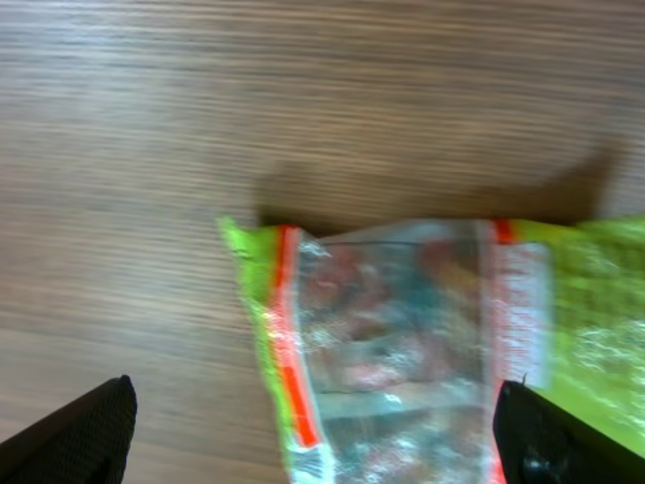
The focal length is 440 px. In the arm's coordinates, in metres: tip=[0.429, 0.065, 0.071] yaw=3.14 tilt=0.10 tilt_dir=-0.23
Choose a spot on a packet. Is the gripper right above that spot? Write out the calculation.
Packet: pixel (413, 311)
Spot straight below the gripper: (330, 291)
Offset right in the image ≈ 0.026 m
Offset up in the image ≈ -0.006 m
Image right, in the arm's axes = (cos(yaw), sin(yaw)) = (cos(3.14), sin(3.14)) = (-1.000, 0.002)
Image up, in the arm's axes = (-sin(yaw), cos(yaw)) = (-0.002, -1.000)
Move = offset right × image right + offset up × image up = 0.026 × (-1.000, 0.002) + (-0.006) × (-0.002, -1.000) = (-0.026, 0.006) m
Target = tip + move = (0.429, 0.065) + (-0.026, 0.006) = (0.403, 0.071) m
Length of the move = √((-0.026)² + 0.006²) = 0.027 m
Lined up (within 0.02 m)? 0.027 ≥ 0.02, so no
